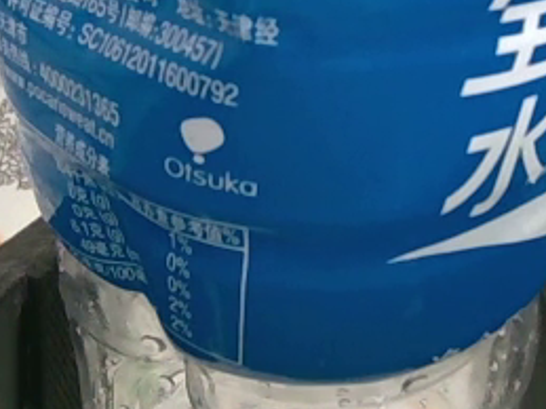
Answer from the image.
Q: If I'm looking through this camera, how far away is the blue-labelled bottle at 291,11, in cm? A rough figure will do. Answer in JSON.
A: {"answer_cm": 6}
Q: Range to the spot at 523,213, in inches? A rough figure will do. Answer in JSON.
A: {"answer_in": 3}
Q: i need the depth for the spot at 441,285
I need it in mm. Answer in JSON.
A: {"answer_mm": 72}
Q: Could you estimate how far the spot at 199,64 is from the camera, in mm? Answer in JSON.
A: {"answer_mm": 60}
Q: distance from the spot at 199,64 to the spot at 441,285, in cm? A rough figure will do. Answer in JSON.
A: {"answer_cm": 3}
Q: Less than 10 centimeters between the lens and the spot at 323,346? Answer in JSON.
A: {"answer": true}
